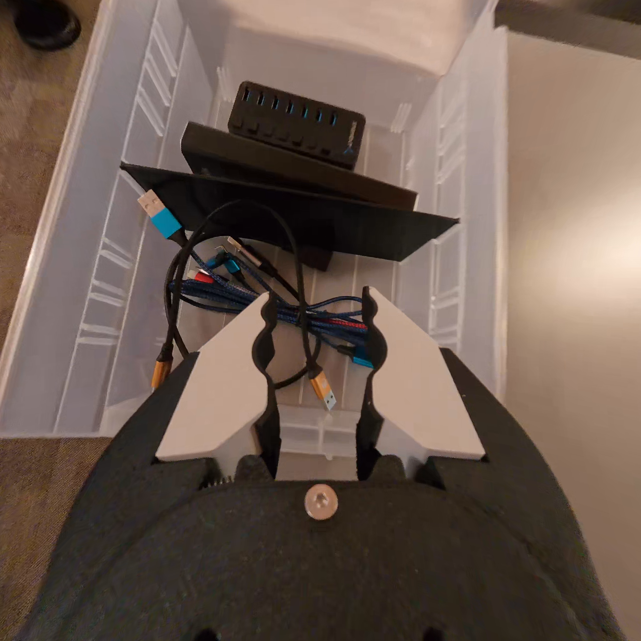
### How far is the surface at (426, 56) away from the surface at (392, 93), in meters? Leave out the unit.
0.090

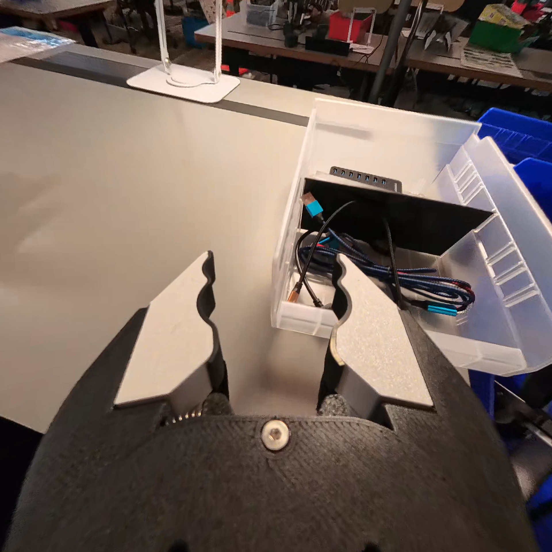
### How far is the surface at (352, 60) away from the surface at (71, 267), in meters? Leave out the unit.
1.712

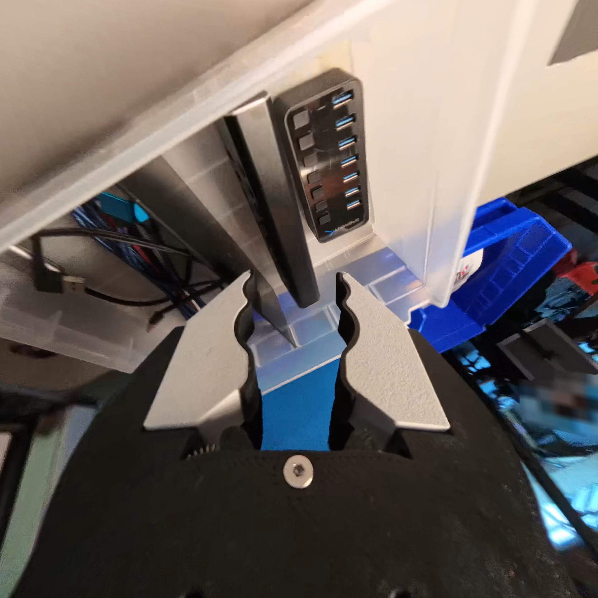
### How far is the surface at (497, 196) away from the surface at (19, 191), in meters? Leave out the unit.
0.431

